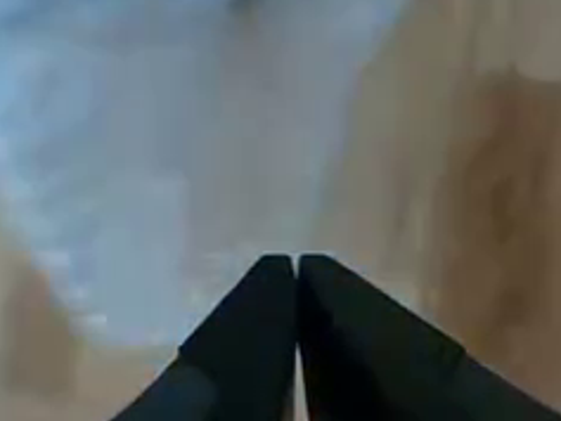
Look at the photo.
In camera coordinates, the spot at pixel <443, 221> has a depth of 19 centimetres.
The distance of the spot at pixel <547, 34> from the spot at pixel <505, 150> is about 3 centimetres.
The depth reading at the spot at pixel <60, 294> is 18 centimetres.
